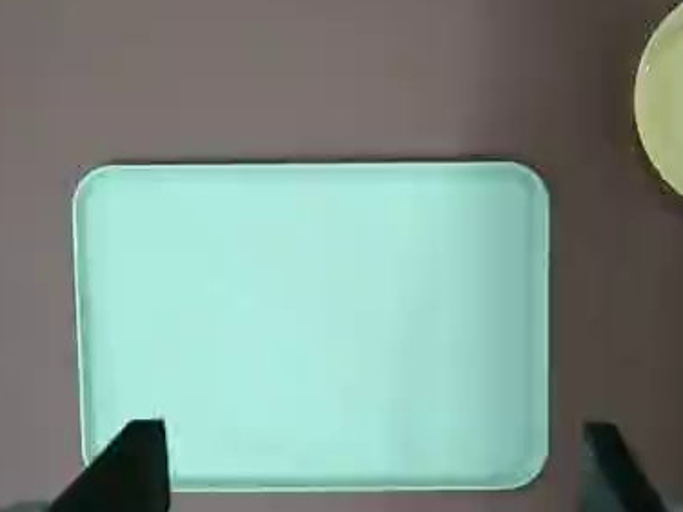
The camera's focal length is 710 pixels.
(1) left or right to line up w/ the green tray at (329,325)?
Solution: left
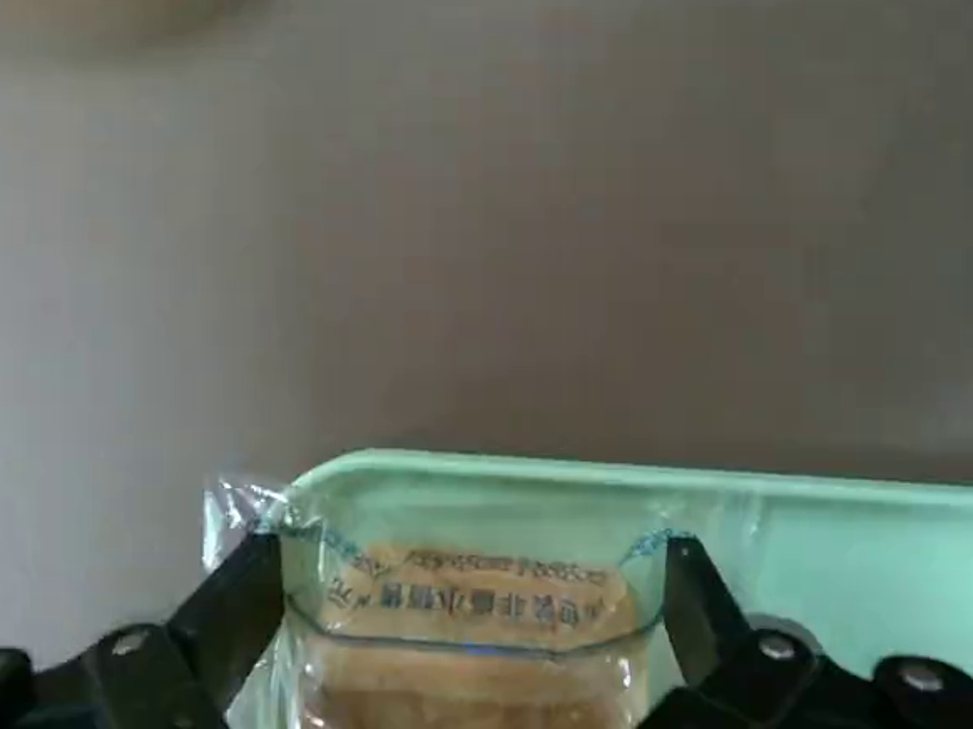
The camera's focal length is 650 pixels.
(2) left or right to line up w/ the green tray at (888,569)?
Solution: right
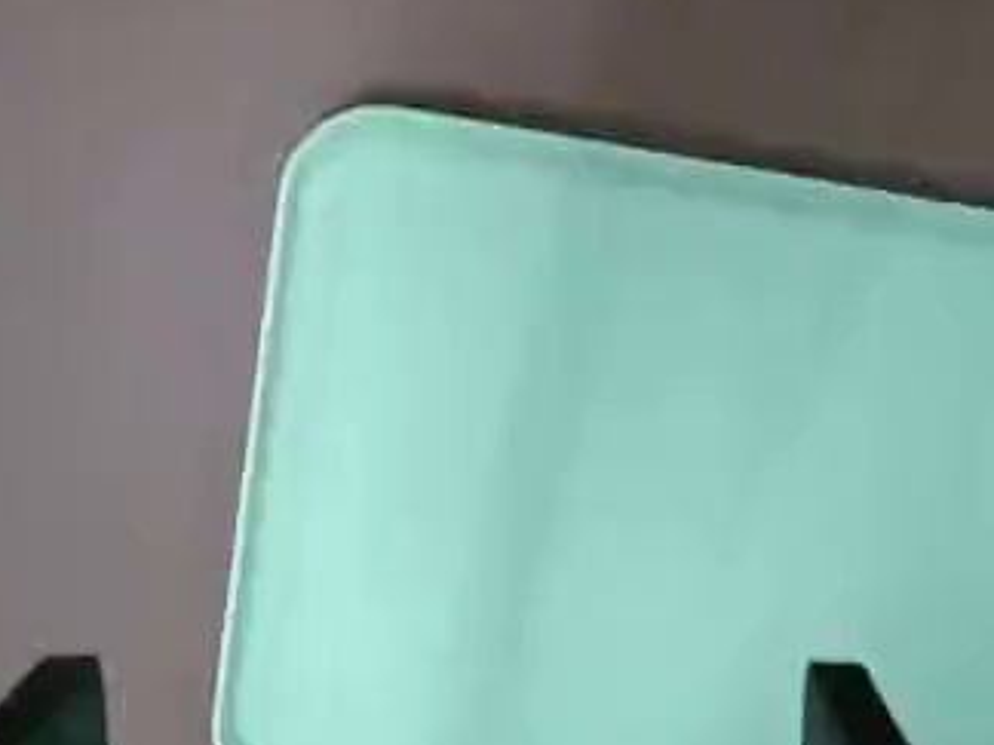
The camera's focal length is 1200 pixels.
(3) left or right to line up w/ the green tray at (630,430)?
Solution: right
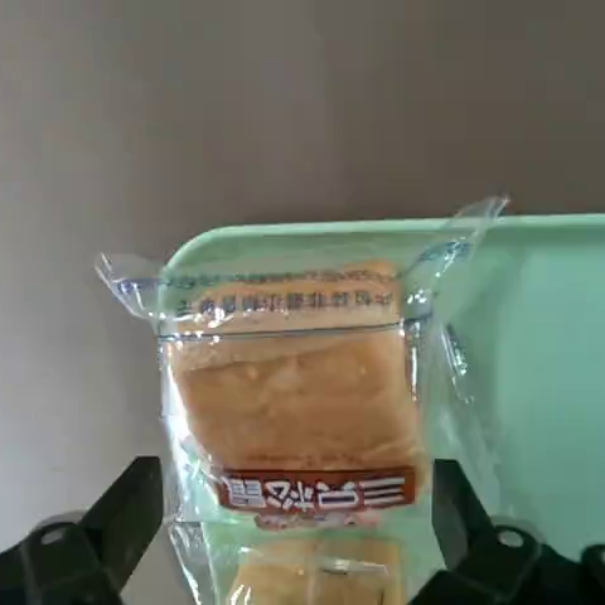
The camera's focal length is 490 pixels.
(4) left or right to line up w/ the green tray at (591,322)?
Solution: right
